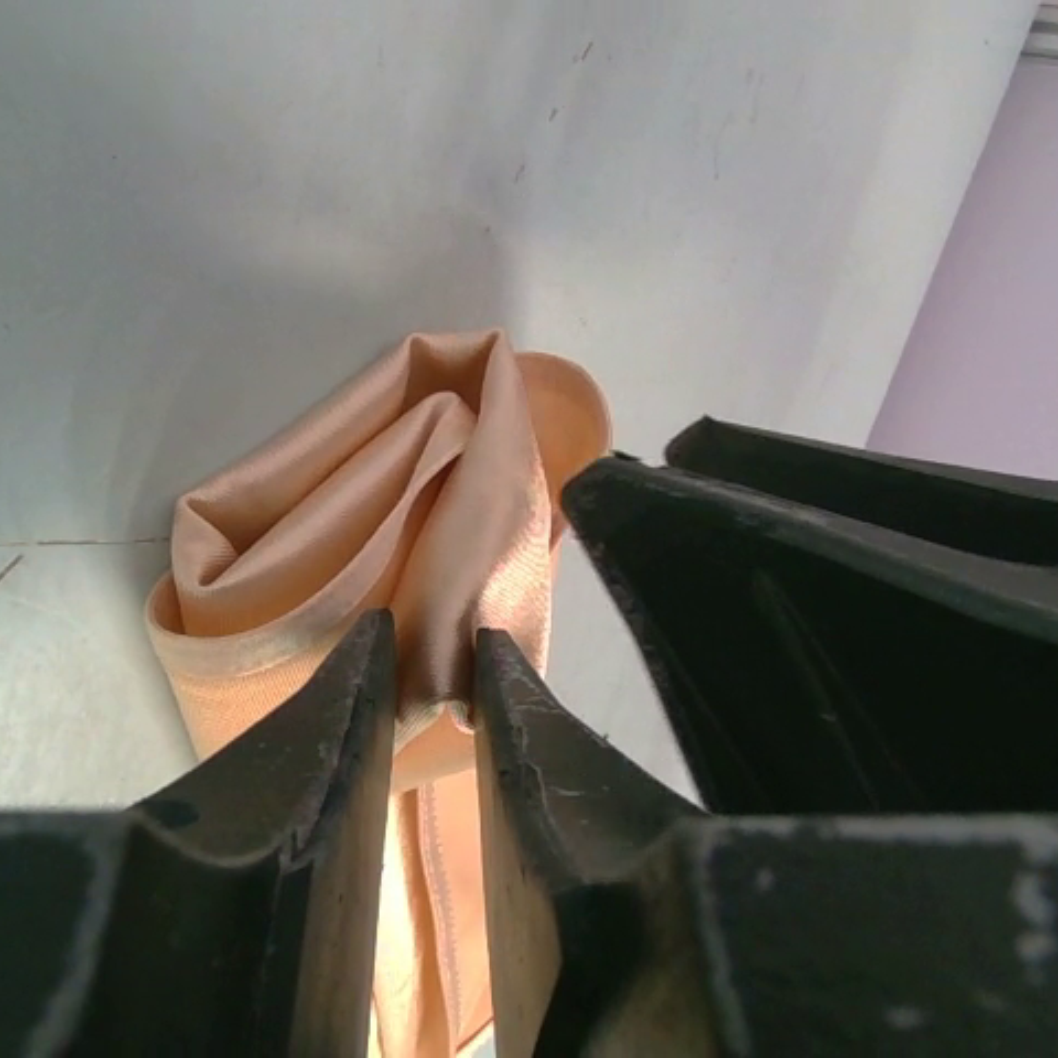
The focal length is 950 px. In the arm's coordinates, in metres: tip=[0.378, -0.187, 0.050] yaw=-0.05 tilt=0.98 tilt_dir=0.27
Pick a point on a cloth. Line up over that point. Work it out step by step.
Cloth: pixel (389, 508)
Spot straight below the gripper: (433, 645)
Error right in the image ~ 0.011 m, ignoring height (the point only appears left of the landing spot because of the viewpoint)
Error up in the image ~ 0.014 m
Image right, in the arm's axes = (cos(yaw), sin(yaw)) = (cos(-0.05), sin(-0.05)) = (0.999, -0.050)
Image up, in the arm's axes = (-sin(yaw), cos(yaw)) = (0.050, 0.999)
Move = error right * image right + error up * image up = 0.011 * (0.999, -0.050) + 0.014 * (0.050, 0.999) = (0.012, 0.013) m
Target = tip + move = (0.378, -0.187) + (0.012, 0.013) = (0.390, -0.174) m
Distance to move = sqrt(0.012**2 + 0.013**2) = 0.018 m
Lined up to begin with (within 0.02 m)? 0.018 < 0.02, so yes
